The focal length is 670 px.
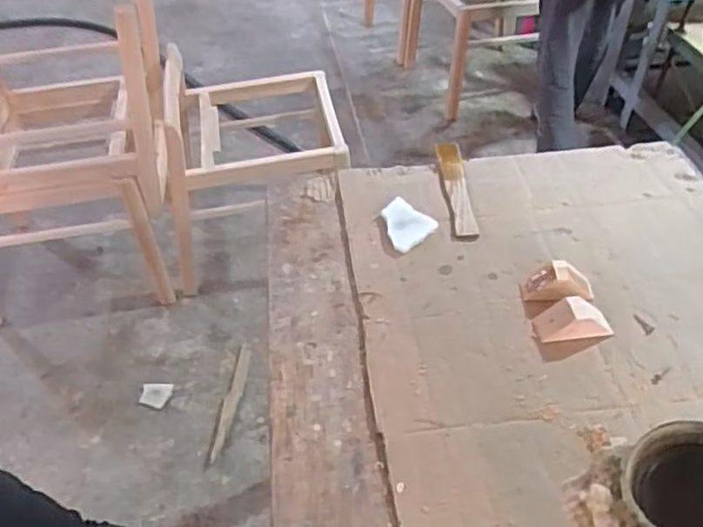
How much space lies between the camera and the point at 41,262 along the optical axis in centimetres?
214.4

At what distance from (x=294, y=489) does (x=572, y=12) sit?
2103 millimetres

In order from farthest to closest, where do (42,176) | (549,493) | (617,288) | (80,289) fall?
(80,289)
(42,176)
(617,288)
(549,493)

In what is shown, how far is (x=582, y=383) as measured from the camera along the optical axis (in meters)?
0.728

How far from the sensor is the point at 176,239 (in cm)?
215.6

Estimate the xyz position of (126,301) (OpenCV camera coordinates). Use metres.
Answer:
(-0.673, 0.113, 2.008)

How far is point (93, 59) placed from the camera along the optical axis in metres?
2.670

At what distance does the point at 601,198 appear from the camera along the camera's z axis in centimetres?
96.1

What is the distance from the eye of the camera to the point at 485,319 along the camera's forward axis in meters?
0.799

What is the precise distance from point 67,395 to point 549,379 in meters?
1.440

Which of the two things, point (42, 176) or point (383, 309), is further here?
point (42, 176)

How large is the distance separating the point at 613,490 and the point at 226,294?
1623 mm

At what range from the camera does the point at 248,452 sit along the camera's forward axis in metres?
1.605

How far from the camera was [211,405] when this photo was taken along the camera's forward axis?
170.1cm

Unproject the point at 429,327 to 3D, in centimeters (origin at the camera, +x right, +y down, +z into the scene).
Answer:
(9.2, 7.5, 79.0)

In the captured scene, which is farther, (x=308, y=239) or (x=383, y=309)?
(x=308, y=239)

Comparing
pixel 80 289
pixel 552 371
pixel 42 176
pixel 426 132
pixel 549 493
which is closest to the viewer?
pixel 549 493

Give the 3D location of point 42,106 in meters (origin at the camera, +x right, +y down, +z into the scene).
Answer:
(-0.902, -0.458, 1.957)

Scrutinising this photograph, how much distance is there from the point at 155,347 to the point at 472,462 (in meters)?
1.402

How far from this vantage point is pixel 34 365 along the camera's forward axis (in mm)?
1867

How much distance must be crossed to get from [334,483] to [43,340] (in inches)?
60.65

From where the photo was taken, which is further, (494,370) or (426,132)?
(426,132)

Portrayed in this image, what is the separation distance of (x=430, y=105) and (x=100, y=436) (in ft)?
5.963
